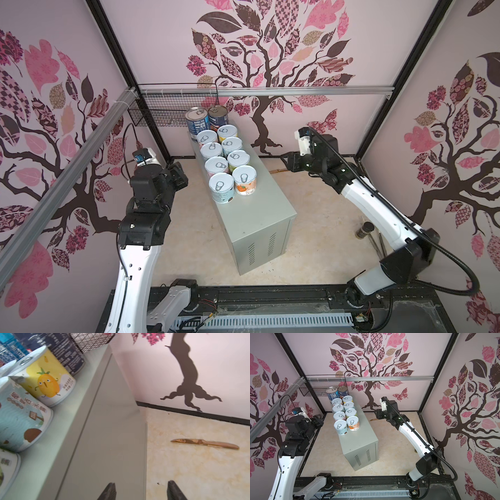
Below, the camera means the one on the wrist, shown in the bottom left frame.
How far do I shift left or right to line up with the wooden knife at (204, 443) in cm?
right 23.4 centimeters
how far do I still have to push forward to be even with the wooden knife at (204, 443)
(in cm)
27.8 centimeters
